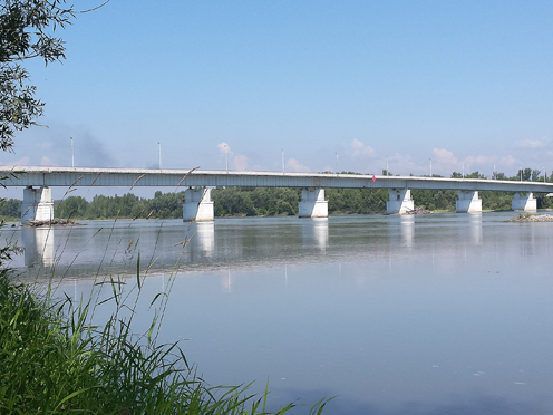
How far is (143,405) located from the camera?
4.99 metres

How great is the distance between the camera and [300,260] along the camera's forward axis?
83.5 feet

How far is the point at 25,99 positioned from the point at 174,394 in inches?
277

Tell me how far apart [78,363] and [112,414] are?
990 mm

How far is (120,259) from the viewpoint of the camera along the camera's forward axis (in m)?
29.4

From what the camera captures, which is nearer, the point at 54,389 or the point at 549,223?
the point at 54,389

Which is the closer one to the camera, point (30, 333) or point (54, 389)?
point (54, 389)

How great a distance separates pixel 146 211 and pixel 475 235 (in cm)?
3996

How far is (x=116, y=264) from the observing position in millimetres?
25953

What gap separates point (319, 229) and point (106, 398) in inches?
2248

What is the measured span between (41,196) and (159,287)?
199 feet

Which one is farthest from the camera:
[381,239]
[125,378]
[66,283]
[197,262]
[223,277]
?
[381,239]

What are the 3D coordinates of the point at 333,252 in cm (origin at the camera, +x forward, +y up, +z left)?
(2921, -203, -256)

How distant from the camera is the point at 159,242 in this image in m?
40.1

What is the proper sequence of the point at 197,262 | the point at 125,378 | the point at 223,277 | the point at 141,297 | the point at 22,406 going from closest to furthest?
the point at 22,406
the point at 125,378
the point at 141,297
the point at 223,277
the point at 197,262

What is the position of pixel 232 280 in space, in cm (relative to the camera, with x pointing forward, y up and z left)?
(1884, -213, 129)

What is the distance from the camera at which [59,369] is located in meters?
4.97

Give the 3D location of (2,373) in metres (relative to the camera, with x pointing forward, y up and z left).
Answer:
(4.77, -1.24, 2.06)

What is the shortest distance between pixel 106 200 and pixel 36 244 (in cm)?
1016

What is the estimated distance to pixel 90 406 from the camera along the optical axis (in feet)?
15.6

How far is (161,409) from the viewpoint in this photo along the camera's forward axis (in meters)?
4.84

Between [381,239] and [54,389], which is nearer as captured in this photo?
[54,389]

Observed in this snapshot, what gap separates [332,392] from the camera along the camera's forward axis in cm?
768
